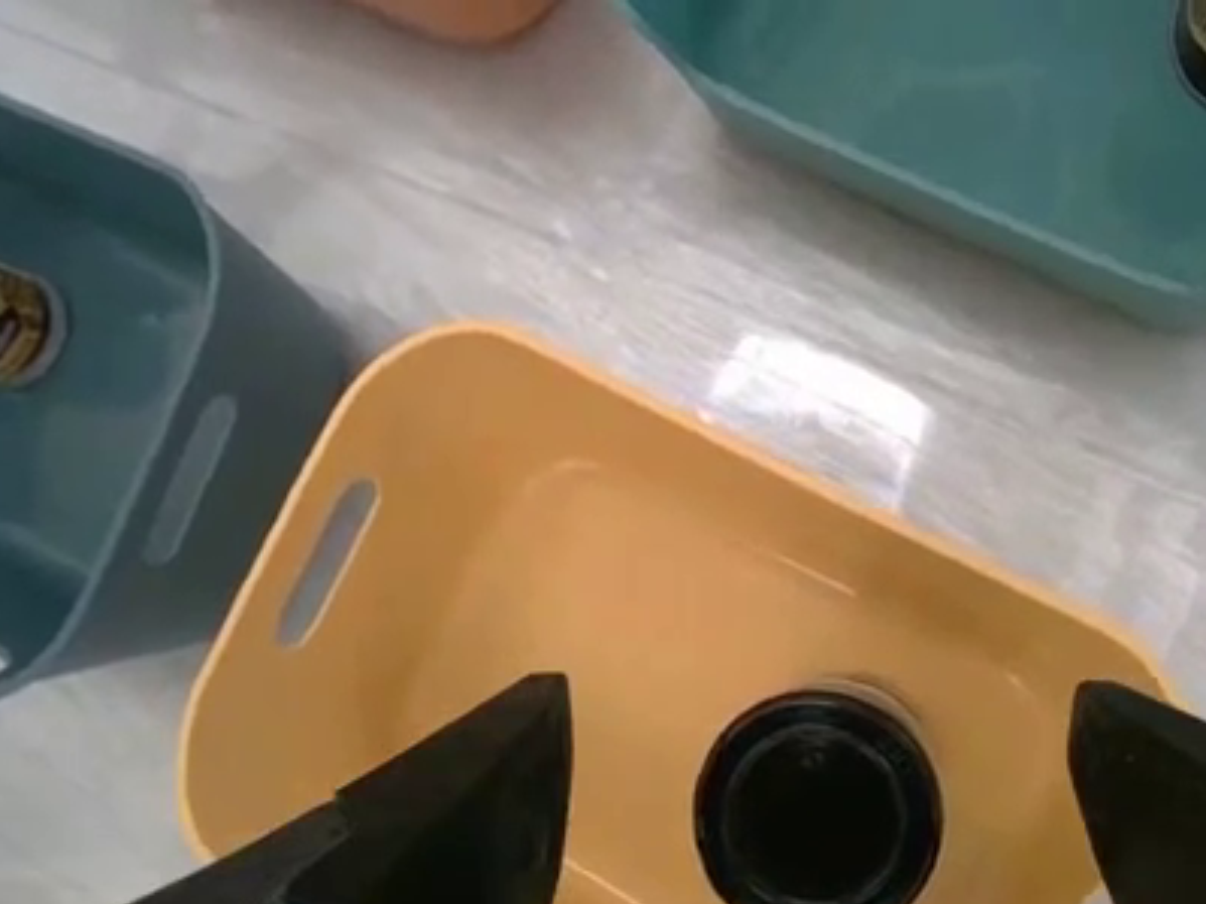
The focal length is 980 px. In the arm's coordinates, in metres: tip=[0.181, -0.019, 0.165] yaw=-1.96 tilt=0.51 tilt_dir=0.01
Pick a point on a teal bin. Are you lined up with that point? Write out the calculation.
Teal bin: pixel (52, 509)
Spot straight below the gripper: (873, 691)
Error right in the image ≈ -0.284 m
Error up in the image ≈ 0.055 m
Image right, in the arm's axes = (cos(yaw), sin(yaw)) = (cos(-1.96), sin(-1.96)) = (-0.379, -0.925)
Image up, in the arm's axes = (-sin(yaw), cos(yaw)) = (0.925, -0.379)
Move = error right · image right + error up · image up = -0.284 · (-0.379, -0.925) + 0.055 · (0.925, -0.379) = (0.159, 0.242) m
Goal = tip + move = (0.181, -0.019) + (0.159, 0.242) = (0.340, 0.223) m
Length of the move = √(0.159² + 0.242²) = 0.290 m
Lined up (within 0.02 m)? 0.290 ≥ 0.02, so no
